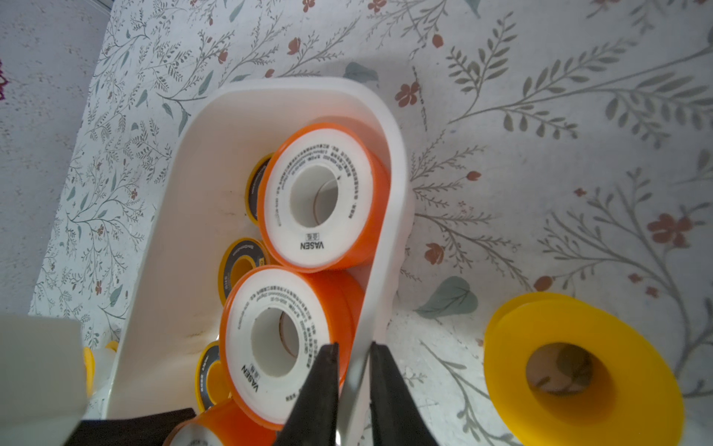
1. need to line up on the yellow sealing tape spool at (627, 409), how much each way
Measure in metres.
right by 0.095 and down by 0.007
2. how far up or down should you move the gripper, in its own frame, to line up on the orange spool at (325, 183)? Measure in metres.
up by 0.041
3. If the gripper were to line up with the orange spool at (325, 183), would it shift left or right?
left
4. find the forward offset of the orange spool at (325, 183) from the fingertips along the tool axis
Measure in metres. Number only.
0.071
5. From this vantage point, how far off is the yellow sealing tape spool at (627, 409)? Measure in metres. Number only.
0.087
